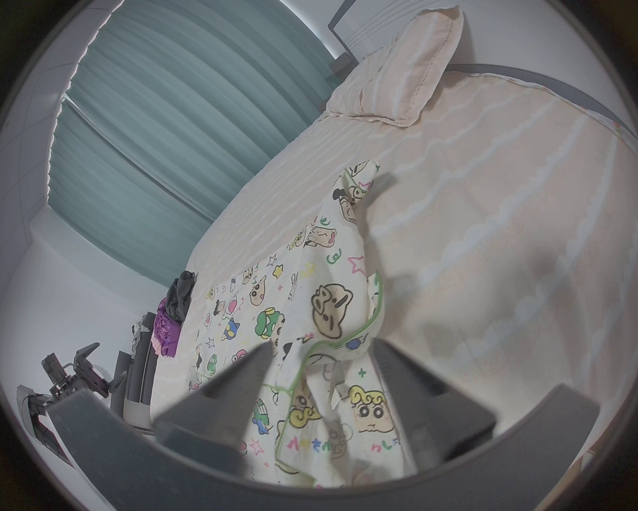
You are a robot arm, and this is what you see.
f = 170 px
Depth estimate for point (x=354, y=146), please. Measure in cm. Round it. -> 35
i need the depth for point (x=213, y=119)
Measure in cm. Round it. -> 96
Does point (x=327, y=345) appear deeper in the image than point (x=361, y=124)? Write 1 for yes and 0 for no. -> 0
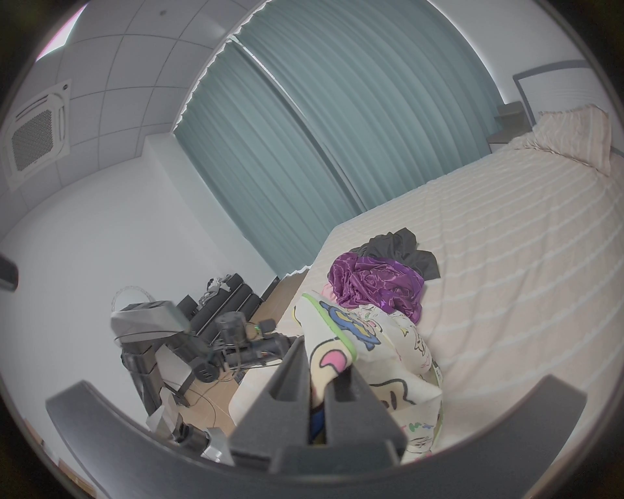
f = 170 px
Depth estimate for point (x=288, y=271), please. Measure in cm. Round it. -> 242
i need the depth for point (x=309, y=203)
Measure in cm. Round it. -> 175
